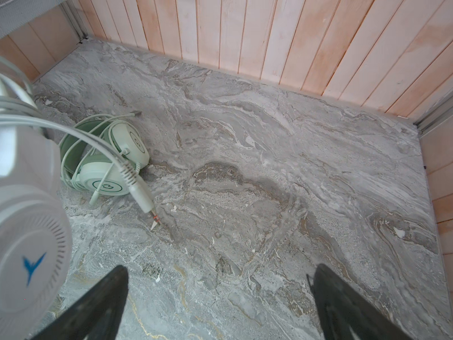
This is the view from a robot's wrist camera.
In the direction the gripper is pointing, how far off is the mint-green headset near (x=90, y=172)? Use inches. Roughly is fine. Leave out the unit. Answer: 9
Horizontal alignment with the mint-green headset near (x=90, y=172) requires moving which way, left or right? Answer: left
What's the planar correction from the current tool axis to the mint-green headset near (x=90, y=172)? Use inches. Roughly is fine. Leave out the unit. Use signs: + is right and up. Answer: [-9, -3]
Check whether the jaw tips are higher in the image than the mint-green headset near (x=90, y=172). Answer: no
